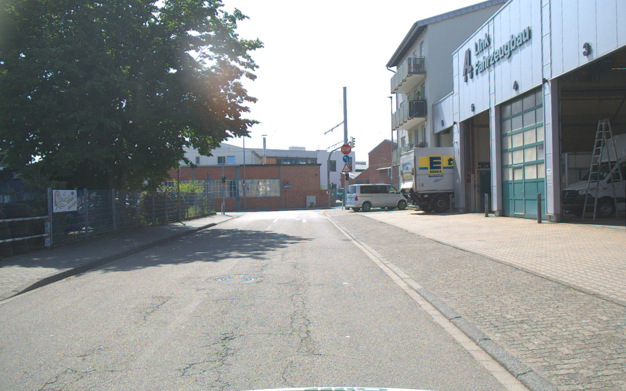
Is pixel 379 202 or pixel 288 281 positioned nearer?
pixel 288 281

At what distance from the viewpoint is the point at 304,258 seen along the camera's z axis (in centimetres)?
1241

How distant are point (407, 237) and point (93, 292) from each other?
33.9 feet

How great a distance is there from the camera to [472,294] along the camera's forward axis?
24.8 feet

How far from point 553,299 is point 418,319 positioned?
1.83 meters

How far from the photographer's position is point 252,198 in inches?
2468

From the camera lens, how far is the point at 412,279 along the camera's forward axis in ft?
30.2

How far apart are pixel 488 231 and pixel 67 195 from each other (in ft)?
42.2

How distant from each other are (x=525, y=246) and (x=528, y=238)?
1.70m

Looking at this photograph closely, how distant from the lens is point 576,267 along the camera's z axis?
348 inches

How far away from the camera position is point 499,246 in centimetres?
1264

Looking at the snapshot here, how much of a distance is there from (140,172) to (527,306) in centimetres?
1996

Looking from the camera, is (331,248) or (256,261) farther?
(331,248)

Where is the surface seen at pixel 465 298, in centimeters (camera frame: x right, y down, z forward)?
(207, 142, 738)

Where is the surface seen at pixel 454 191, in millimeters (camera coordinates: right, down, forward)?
(7868, -66, 30376)

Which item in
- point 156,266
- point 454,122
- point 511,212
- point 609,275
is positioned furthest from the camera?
point 454,122

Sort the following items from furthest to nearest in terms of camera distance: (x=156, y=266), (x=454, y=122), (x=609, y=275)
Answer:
(x=454, y=122) → (x=156, y=266) → (x=609, y=275)

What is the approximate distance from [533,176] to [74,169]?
1859cm

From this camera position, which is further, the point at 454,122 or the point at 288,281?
the point at 454,122

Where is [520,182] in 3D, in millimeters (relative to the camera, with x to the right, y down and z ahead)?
(8327, -399, 21687)

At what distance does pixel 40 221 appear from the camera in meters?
14.5

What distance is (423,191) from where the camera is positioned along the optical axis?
1190 inches

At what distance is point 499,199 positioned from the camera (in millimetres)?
23586
